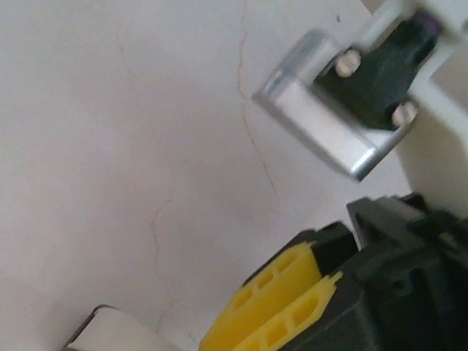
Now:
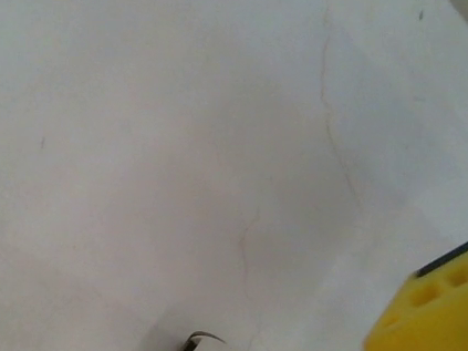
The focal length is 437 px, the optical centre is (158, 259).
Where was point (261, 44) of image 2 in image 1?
[177, 37]
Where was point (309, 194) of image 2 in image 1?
[223, 178]
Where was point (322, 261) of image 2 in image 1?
[236, 241]
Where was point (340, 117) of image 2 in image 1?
[256, 107]
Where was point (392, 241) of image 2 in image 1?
[307, 224]
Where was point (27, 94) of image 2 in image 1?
out of view
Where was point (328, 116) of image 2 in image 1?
[244, 106]
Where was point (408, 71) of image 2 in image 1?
hidden
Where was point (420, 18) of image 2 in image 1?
[338, 20]
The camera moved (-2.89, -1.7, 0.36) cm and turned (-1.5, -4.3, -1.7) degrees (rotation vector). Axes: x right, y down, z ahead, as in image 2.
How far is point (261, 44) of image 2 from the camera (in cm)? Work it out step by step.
In image 1: (177, 37)
Lens distortion: small
With the camera's turn undone = (177, 37) rotated by (1.5, 4.3, 1.7) degrees = (217, 22)
Disparity in x = 217 - 261 = -44 px
Pixels from centre = 217 - 158 = 59 px
Depth = (focal length * move right - pixels from centre * move ahead) / disparity = (437 * (-2.89) - 59 * 0.36) / (-44) = (-1262.93 - 21.24) / (-44) = -1284.17 / (-44) = 29.2 cm
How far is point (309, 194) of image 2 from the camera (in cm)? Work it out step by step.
In image 1: (223, 178)
Lens distortion: small
With the camera's turn undone = (223, 178) rotated by (1.5, 4.3, 1.7) degrees = (260, 167)
Disparity in x = 260 - 309 = -49 px
Pixels from centre = 260 - 158 = 102 px
Depth = (focal length * move right - pixels from centre * move ahead) / disparity = (437 * (-2.89) - 102 * 0.36) / (-49) = (-1262.93 - 36.72) / (-49) = -1299.65 / (-49) = 26.5 cm
